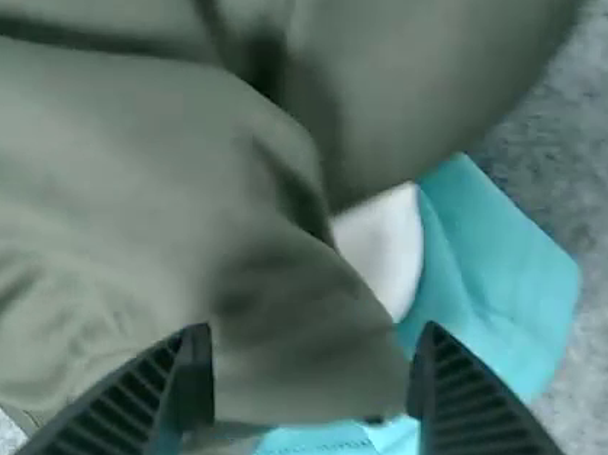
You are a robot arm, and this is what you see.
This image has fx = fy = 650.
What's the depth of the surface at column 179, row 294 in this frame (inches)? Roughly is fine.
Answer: 5
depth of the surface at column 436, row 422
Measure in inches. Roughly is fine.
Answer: 4
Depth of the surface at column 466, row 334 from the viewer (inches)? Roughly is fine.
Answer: 7
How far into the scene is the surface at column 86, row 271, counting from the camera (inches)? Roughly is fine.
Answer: 6
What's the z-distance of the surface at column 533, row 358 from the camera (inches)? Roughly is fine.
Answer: 7
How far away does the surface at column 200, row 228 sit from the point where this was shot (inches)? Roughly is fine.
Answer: 5
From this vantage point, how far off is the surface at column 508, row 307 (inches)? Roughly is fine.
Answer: 7
